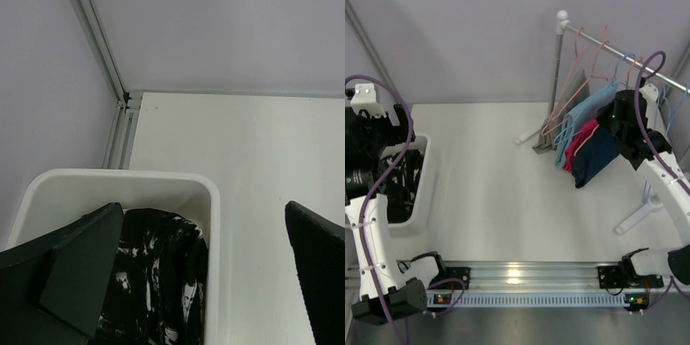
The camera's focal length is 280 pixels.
the black speckled trousers seen at (156, 280) left/right from fingers: 6 centimeters to the left
end effector advance needed to reach the white bin seen at (212, 237): 8 centimeters
the white bin seen at (212, 237) left-right relation to gripper: Right
